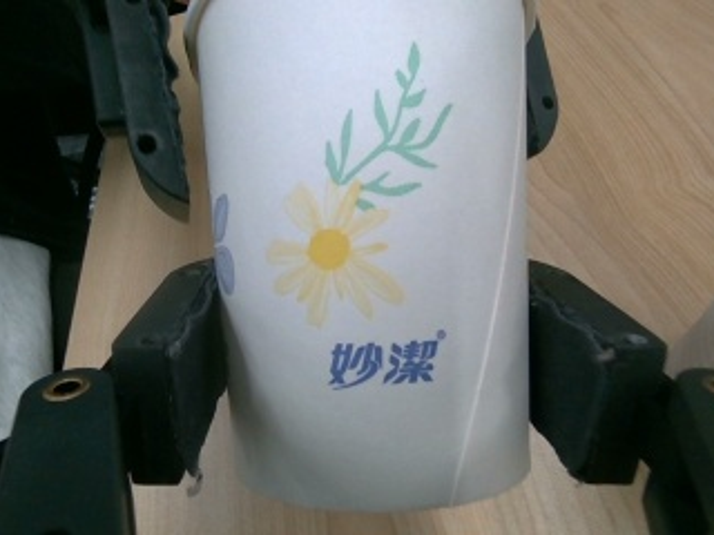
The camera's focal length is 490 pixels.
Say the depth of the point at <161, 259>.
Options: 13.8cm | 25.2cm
25.2cm
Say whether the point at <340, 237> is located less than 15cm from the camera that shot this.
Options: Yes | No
Yes
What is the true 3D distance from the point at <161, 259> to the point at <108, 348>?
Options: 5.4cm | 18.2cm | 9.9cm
5.4cm
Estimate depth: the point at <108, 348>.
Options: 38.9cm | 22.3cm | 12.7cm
22.3cm
